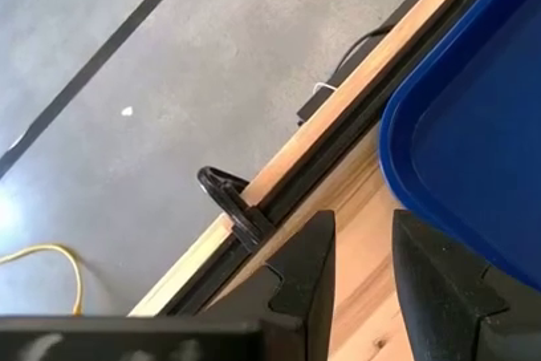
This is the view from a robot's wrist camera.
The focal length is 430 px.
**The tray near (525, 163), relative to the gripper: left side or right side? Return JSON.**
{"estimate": "right"}

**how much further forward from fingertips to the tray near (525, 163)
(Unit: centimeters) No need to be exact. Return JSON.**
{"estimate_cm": 18}

